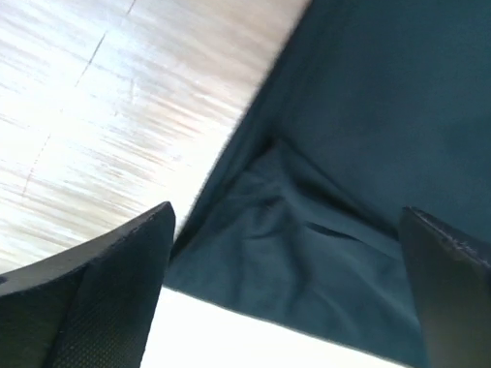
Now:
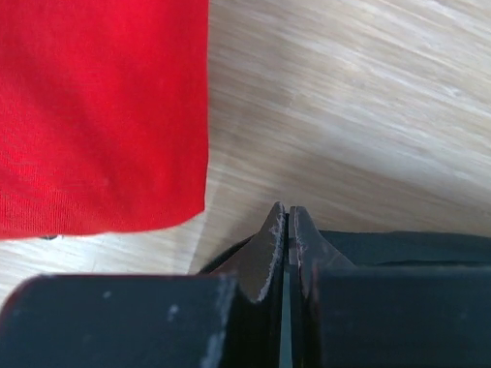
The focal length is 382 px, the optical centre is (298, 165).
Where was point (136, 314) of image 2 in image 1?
on the gripper
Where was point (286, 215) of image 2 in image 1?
on the gripper
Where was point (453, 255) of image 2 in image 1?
out of view
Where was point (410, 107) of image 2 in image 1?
out of view
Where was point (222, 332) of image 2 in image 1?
on the gripper
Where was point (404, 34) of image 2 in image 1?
out of view
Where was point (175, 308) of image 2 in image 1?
on the gripper
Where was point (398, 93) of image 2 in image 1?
out of view
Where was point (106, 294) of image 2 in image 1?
on the gripper
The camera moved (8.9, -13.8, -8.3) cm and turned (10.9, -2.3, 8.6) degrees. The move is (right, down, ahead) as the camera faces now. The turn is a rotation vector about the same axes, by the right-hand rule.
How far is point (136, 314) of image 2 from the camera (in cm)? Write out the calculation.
In image 1: it moves with the camera, so can't triangulate
Depth by eye: about 3.2 cm
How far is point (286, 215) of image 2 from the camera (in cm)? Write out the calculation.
In image 1: it moves with the camera, so can't triangulate
Depth by eye: about 12.9 cm
